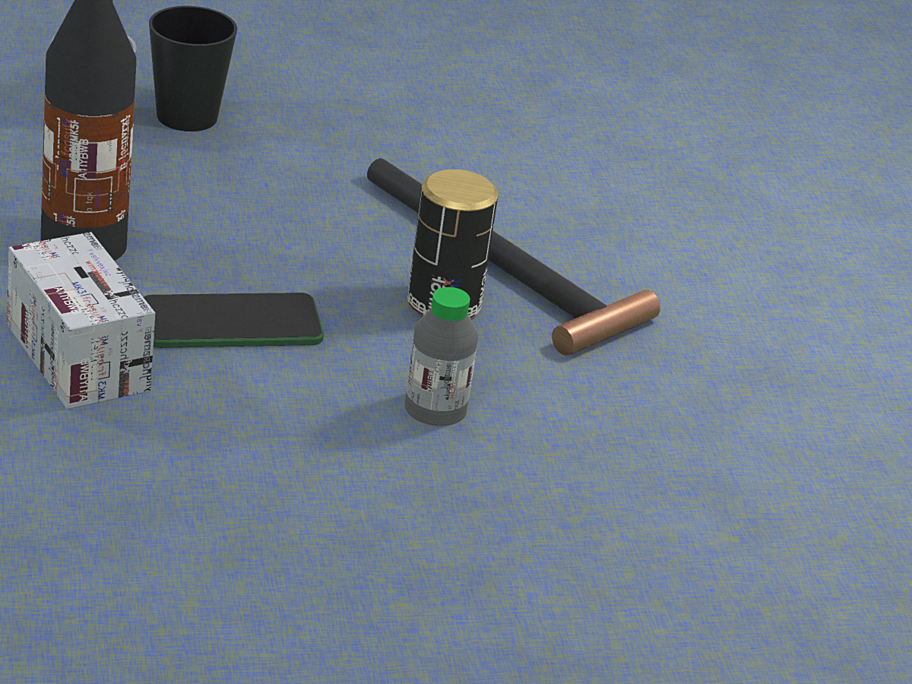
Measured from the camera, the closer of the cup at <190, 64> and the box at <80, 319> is the box.
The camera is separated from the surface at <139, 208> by 2.2 metres.
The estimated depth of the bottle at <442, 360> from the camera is 1.9 metres.
